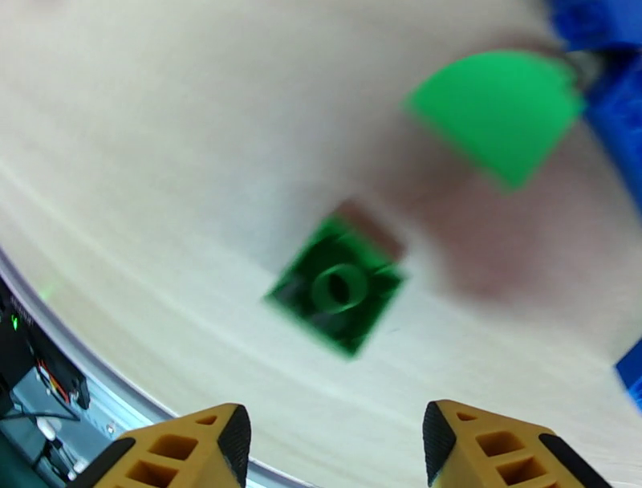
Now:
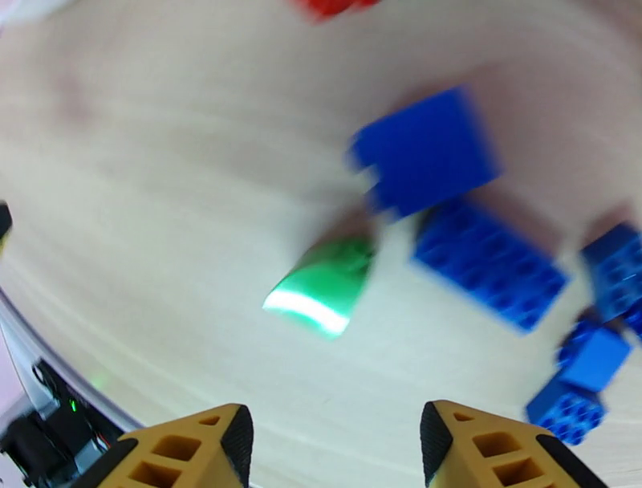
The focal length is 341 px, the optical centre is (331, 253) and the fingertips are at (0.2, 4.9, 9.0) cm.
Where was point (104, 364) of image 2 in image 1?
[58, 267]
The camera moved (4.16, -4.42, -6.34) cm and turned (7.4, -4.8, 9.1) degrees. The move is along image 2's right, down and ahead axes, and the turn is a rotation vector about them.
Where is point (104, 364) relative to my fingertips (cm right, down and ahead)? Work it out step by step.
Match in image 1: (58, 267)
Lens distortion: too large to triangulate
Depth ≈ 23.9 cm
Right of the camera ≈ -20.6 cm
Down from the camera ≈ 10.1 cm
Offset = (right, down, depth) - fingertips = (-20.6, 10.1, 23.9) - (0.2, 4.9, 9.0) = (-20.8, 5.2, 14.9) cm
Between the fingers? no
